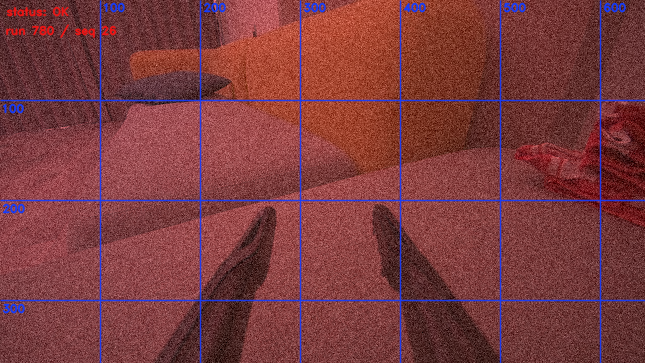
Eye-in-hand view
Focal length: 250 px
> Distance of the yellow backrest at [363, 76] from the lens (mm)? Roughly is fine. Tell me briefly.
Looks like 552 millimetres.
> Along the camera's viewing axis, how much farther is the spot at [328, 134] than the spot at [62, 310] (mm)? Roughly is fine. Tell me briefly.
Around 551 millimetres, I think.
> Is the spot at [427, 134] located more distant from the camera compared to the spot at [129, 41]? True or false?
False.
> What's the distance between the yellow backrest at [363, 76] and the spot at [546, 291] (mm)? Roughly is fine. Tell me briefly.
approx 514 millimetres
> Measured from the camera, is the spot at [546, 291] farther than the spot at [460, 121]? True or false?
False.
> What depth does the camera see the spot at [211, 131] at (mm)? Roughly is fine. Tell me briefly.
Maybe 636 millimetres.
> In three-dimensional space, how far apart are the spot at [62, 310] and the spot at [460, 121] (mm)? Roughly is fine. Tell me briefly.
My estimate is 749 millimetres.
